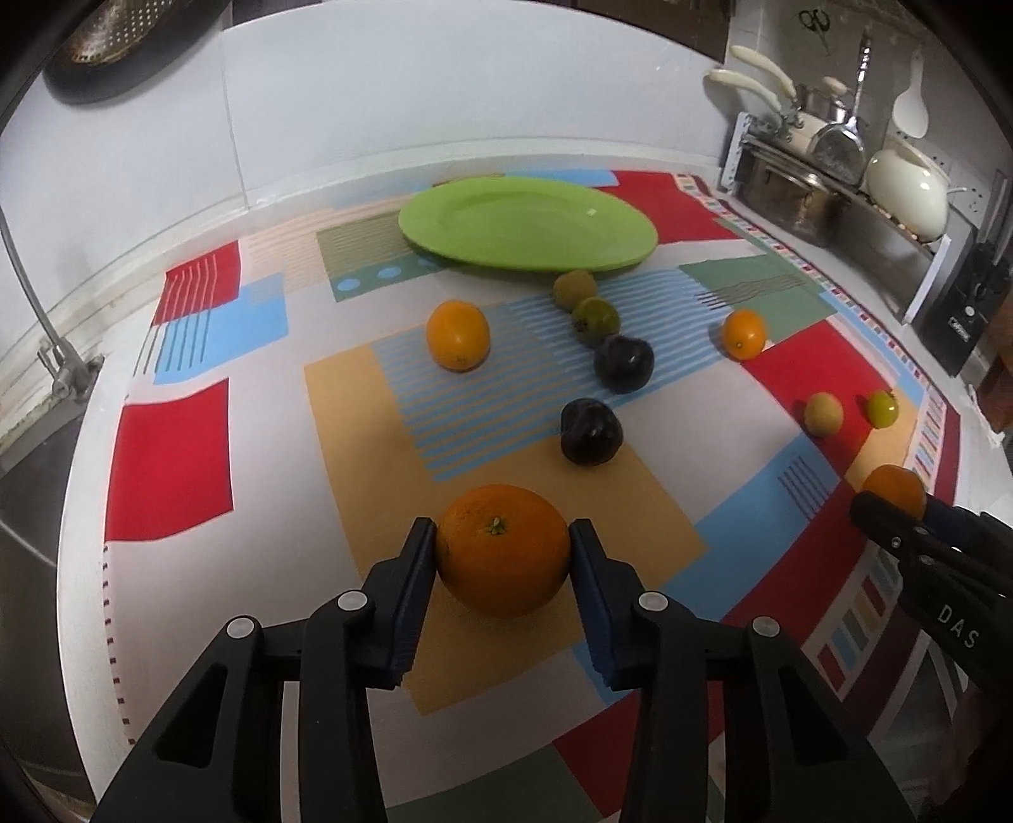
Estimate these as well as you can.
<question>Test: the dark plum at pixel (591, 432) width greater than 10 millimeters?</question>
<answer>Yes.</answer>
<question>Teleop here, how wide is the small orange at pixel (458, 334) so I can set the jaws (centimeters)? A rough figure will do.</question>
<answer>~3 centimeters.</answer>
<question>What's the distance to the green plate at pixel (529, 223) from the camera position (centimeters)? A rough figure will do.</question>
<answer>~31 centimeters.</answer>
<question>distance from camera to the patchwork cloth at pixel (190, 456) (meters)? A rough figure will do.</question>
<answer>~0.15 meters.</answer>
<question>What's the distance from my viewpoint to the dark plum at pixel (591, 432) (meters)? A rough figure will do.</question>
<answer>~0.15 meters.</answer>
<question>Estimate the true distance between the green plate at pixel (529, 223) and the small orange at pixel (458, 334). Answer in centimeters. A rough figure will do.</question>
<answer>~20 centimeters.</answer>
